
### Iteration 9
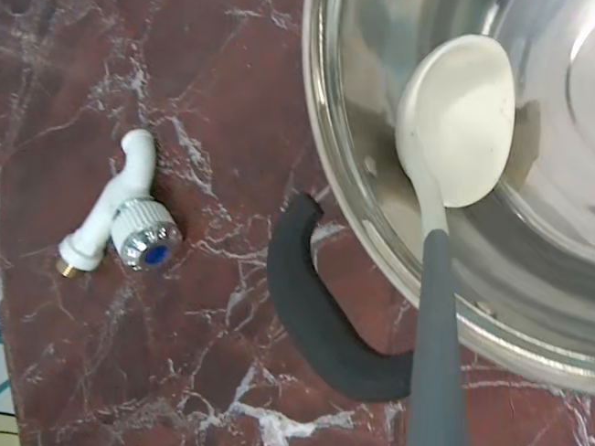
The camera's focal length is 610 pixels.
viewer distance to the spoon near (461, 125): 28.6 cm
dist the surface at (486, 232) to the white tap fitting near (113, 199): 27.0 cm
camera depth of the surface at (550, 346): 20.2 cm

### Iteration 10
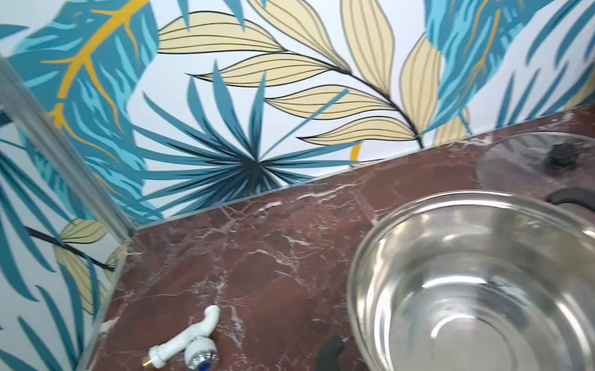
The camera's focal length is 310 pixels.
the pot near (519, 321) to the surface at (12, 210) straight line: 70.3 cm
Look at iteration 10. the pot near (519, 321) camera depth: 34.0 cm
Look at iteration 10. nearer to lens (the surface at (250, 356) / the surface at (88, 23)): The surface at (250, 356)
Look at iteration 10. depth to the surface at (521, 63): 59.9 cm
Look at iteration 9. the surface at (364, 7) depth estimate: 26.1 cm
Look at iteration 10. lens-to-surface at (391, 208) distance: 53.3 cm
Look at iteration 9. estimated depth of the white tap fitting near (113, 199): 45.4 cm
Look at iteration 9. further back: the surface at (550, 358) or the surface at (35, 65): The surface at (35, 65)
